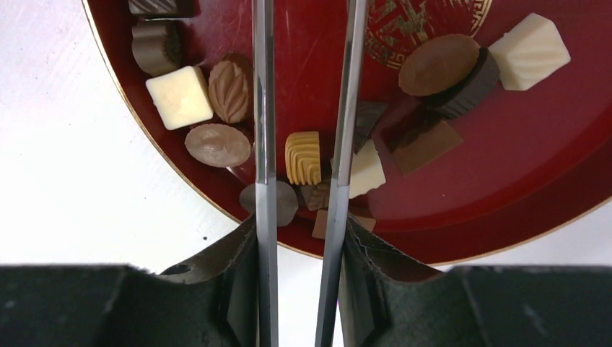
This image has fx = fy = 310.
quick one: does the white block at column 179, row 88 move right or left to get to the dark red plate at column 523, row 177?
right

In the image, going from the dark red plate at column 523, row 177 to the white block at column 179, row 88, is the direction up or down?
up

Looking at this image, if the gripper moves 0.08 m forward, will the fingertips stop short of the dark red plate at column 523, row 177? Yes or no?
no

